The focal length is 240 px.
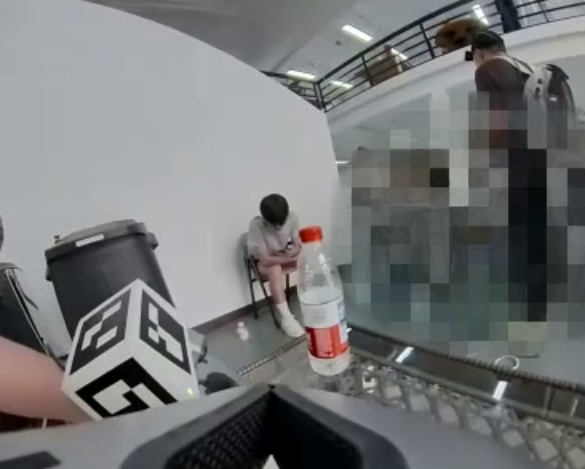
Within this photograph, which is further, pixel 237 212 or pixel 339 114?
pixel 339 114

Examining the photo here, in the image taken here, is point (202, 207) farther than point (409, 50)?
No

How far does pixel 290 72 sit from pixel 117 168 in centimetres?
592.9

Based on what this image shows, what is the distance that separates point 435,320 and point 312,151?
2066mm

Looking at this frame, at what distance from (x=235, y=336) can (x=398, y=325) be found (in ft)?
4.147

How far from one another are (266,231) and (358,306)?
101.3 cm

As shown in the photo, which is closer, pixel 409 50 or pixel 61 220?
pixel 61 220

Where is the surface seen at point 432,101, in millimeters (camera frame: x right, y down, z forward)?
(2090, -2010, 3195)

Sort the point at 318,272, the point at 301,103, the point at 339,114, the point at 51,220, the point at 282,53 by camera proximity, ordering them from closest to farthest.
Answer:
the point at 318,272 → the point at 51,220 → the point at 301,103 → the point at 339,114 → the point at 282,53

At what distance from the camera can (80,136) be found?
1312 mm

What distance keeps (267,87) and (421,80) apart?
244.7 cm

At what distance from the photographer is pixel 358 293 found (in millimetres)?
2210

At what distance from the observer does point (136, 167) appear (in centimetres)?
157.1

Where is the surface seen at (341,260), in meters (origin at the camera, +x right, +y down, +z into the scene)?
(0.597, 0.308, 2.919)

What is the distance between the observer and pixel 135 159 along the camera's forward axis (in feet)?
5.130

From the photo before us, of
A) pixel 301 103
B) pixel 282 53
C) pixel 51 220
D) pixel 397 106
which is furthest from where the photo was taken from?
pixel 282 53

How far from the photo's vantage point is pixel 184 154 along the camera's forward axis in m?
1.800

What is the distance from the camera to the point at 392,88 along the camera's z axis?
11.463ft

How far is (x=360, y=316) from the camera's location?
1.783 m

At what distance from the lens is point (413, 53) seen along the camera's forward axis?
3641mm

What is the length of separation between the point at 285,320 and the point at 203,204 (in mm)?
1139

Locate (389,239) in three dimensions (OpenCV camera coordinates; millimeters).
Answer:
(976, 38, 2372)

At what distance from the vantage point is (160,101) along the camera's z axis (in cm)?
167.2
